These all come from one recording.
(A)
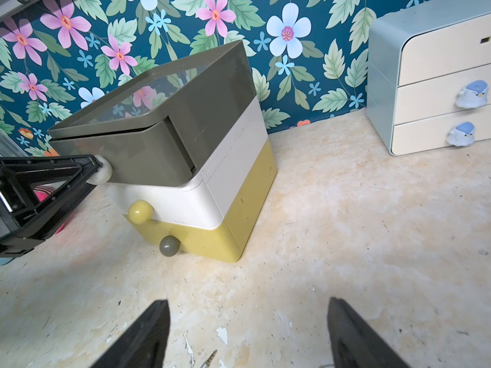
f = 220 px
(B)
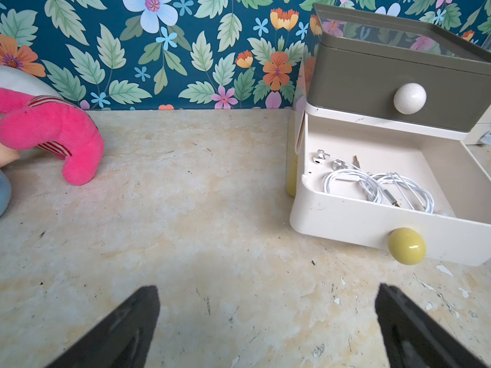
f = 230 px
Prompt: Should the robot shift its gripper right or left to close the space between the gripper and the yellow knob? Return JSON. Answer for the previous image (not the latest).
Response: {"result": "left"}

